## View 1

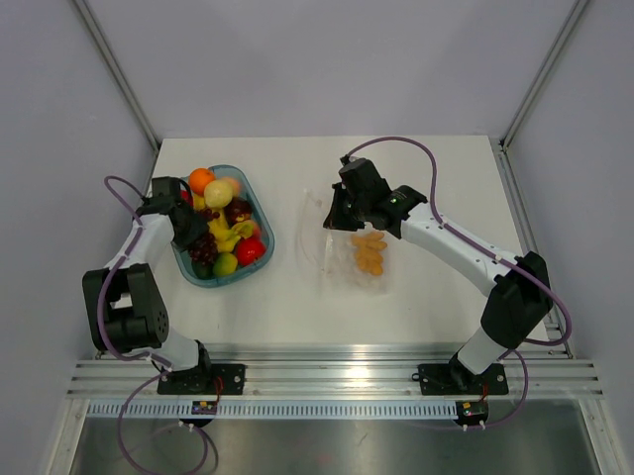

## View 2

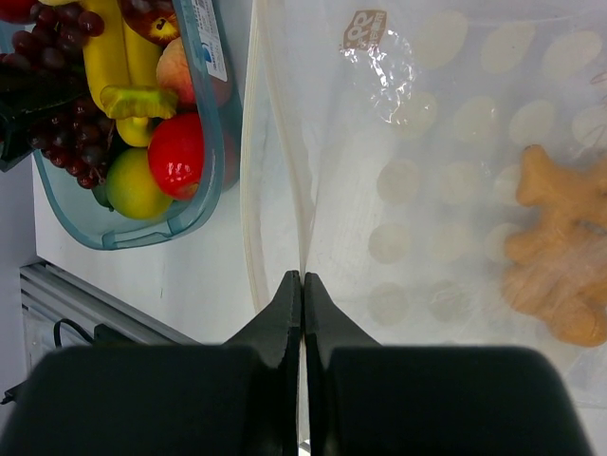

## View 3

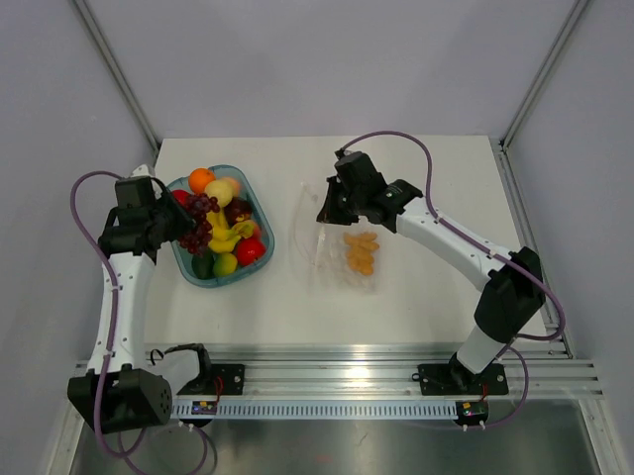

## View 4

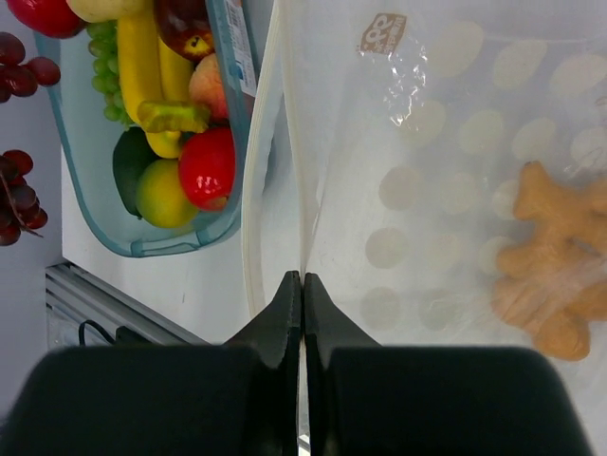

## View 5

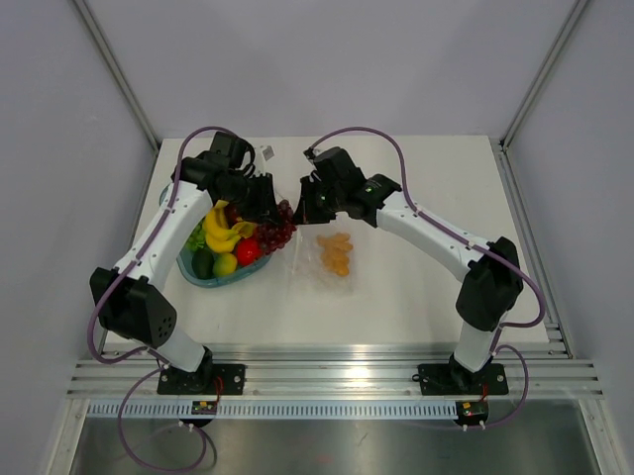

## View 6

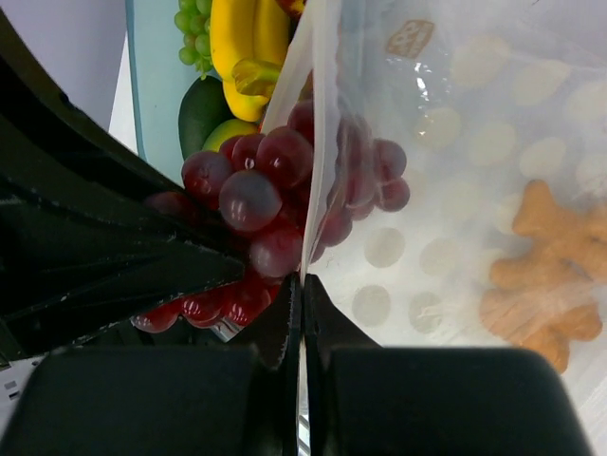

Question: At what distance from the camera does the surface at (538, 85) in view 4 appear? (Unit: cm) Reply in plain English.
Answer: The surface at (538, 85) in view 4 sits about 24.8 centimetres away.

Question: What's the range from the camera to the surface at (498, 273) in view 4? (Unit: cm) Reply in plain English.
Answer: The camera is 28.2 centimetres from the surface at (498, 273) in view 4.

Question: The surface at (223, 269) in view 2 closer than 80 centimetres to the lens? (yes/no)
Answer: Yes.

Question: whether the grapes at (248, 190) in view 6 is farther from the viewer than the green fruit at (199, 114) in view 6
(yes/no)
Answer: No.

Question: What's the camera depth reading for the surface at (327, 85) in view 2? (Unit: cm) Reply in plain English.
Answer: It's about 31.1 centimetres away.

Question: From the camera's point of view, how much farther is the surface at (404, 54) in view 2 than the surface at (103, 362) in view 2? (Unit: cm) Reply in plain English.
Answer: By about 24.5 centimetres.

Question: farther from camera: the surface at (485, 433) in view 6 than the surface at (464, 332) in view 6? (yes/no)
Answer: No.

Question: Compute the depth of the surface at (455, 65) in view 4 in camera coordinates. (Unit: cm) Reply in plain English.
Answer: The camera is 26.6 centimetres from the surface at (455, 65) in view 4.

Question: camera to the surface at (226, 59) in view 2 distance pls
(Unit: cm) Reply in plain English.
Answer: Roughly 33.7 centimetres.

